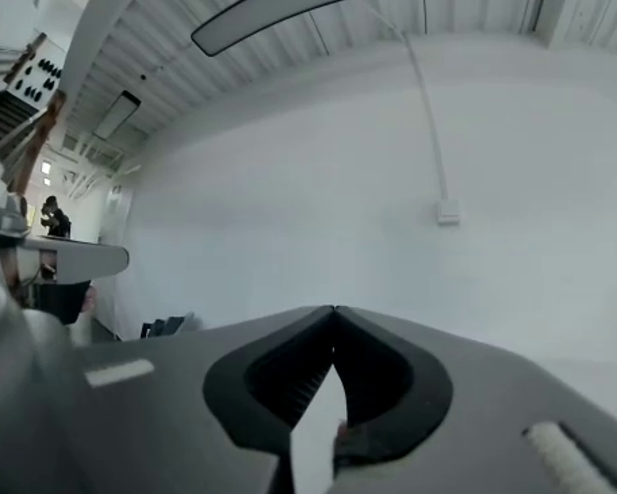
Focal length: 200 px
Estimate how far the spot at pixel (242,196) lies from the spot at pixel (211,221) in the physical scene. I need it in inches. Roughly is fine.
11 in
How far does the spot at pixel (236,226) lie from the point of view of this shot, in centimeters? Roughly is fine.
I'd estimate 115 cm.
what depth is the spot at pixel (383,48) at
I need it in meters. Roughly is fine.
0.85 m, roughly.
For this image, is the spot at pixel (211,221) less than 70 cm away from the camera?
no
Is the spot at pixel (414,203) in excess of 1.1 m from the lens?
no
